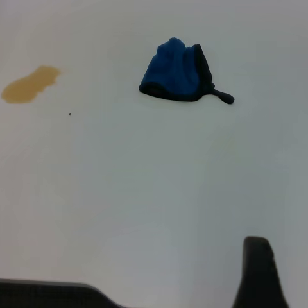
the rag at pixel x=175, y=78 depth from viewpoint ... 616 mm
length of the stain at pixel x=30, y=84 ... 97 mm
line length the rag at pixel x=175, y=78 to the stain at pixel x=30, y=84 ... 227 mm
